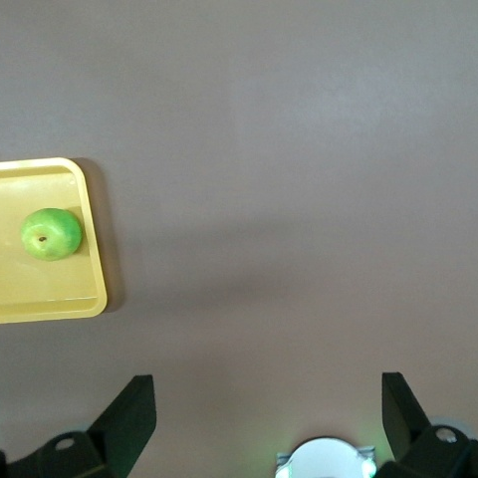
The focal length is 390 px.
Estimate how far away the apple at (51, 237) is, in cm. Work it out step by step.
True size: about 8.1 cm
Endpoints: (51, 208), (51, 261)
Size in pixels = 261 - 208 = 53 px
Depth = focal length * true size / size in pixels = 390 * 8.1 / 53 = 59.6 cm
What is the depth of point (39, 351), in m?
0.691
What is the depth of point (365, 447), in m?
0.722
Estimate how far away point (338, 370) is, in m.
0.687
